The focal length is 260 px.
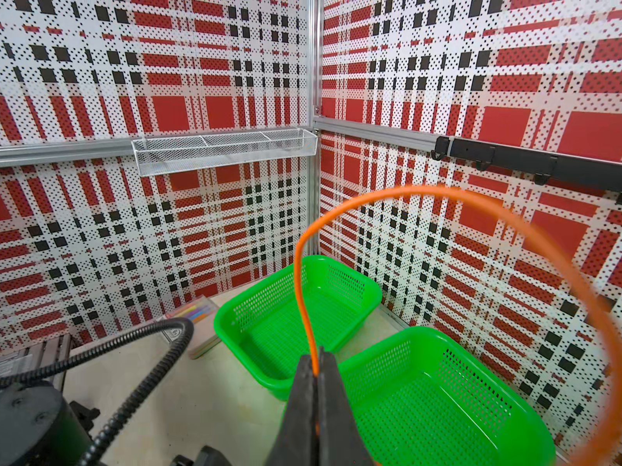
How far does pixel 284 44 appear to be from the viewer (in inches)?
27.86

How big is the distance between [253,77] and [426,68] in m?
0.433

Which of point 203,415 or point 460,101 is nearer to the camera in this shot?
point 460,101

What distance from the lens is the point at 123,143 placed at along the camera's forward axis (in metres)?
0.572

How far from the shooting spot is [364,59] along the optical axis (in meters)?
0.626

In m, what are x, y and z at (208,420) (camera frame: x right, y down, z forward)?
(-0.196, 0.334, 0.504)

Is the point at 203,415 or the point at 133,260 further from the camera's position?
the point at 133,260

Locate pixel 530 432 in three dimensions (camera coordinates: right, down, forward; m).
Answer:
(0.344, 0.292, 0.407)

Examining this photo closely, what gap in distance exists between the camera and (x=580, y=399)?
0.449m

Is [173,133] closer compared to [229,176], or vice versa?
[173,133]

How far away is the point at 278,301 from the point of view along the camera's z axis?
0.743 meters

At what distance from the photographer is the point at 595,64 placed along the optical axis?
32.7 centimetres

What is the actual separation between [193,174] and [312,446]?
73.4 centimetres

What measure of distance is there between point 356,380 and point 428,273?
30.4 cm

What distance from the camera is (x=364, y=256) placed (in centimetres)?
83.1

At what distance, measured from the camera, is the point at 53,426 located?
182mm

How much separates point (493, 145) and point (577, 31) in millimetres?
152
